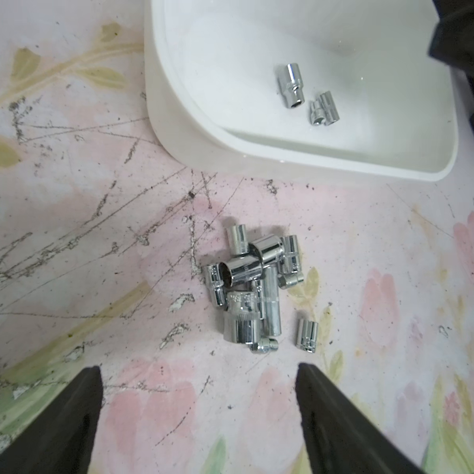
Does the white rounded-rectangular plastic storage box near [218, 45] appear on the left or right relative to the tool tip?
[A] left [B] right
[B] right
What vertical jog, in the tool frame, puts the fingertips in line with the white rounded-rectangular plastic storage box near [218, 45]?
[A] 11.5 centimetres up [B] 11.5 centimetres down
[A] 11.5 centimetres up
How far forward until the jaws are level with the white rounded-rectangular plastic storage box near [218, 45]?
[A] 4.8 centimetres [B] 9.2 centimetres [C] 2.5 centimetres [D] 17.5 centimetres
[D] 17.5 centimetres
